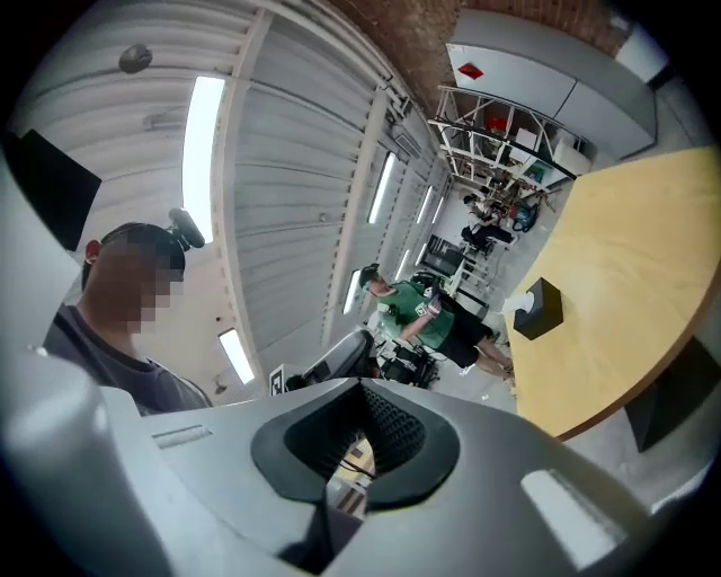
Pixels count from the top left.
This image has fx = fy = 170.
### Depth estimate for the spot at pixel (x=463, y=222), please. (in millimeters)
4451mm

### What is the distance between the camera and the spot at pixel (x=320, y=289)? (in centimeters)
325.2cm

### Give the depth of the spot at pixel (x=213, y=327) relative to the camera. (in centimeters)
165.9cm

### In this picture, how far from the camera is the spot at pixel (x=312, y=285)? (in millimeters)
3002mm

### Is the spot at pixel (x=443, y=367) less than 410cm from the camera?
yes

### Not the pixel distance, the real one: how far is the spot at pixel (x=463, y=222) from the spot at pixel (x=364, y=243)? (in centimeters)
327.8cm

